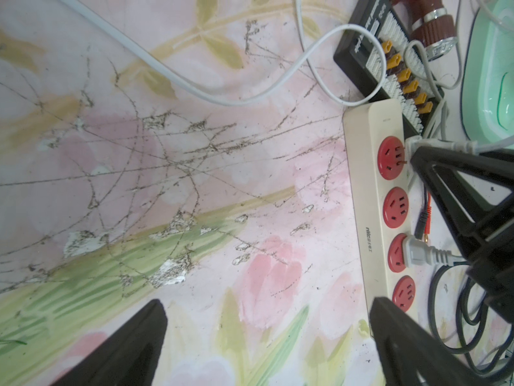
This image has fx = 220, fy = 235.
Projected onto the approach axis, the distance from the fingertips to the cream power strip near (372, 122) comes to 124 millimeters.
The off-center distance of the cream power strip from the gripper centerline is 88 millimeters right.
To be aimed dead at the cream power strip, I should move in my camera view up.
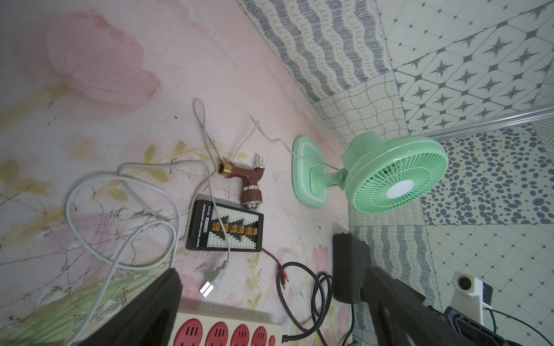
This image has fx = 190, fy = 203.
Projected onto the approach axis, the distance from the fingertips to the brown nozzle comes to 268 millimeters.
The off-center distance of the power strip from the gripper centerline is 94 millimeters left.
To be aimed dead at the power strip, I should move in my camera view down.
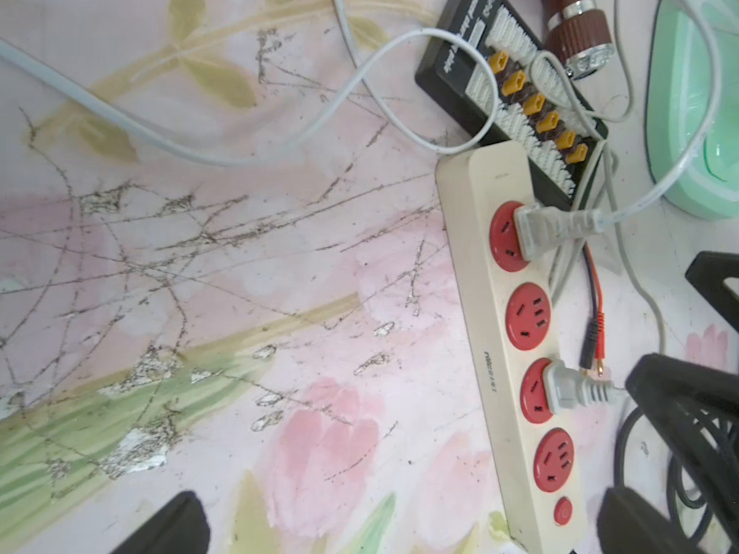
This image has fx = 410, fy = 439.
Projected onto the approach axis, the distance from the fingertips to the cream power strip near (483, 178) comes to 157 millimeters.
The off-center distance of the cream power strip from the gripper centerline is 43 millimeters right.
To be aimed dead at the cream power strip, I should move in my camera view up.
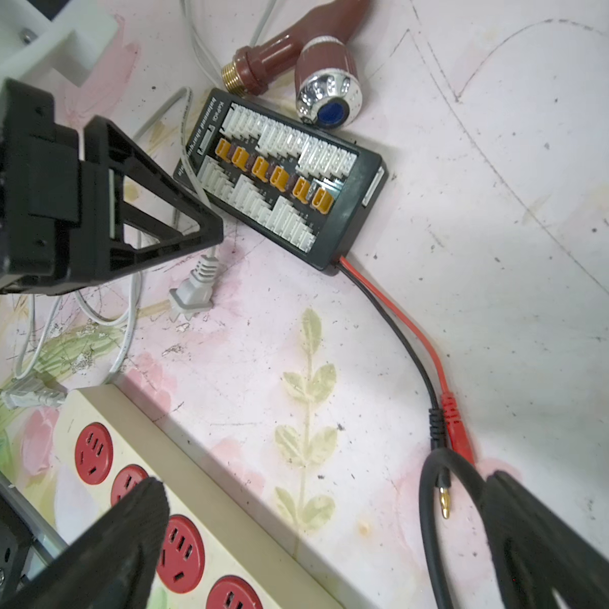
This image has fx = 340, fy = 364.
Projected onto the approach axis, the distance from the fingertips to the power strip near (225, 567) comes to 40 millimeters.
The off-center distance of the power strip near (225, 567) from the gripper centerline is 51 millimeters left.
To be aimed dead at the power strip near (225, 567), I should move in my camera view down.
